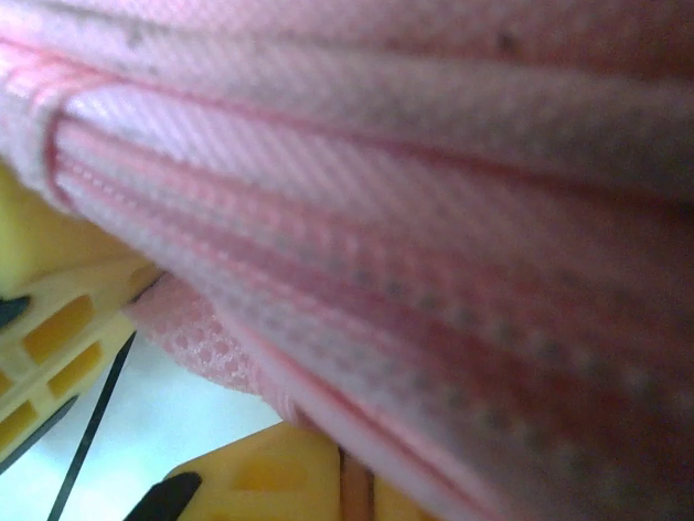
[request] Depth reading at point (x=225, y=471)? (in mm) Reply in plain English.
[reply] Measured from the camera, point (x=225, y=471) is 64 millimetres away.
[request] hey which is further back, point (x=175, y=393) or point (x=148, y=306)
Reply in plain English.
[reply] Of the pair point (x=175, y=393) and point (x=148, y=306), the one farther out is point (x=175, y=393).
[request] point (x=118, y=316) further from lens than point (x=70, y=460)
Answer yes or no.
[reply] no
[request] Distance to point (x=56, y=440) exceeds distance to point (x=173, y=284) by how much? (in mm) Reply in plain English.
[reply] Compared with point (x=173, y=284), point (x=56, y=440) is farther from the lens by 47 millimetres.
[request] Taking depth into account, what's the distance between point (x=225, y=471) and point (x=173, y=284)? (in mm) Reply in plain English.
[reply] A straight line from point (x=225, y=471) to point (x=173, y=284) would be 32 millimetres long.
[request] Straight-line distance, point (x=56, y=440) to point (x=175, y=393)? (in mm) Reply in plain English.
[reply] The 3D distance between point (x=56, y=440) and point (x=175, y=393) comes to 44 millimetres.
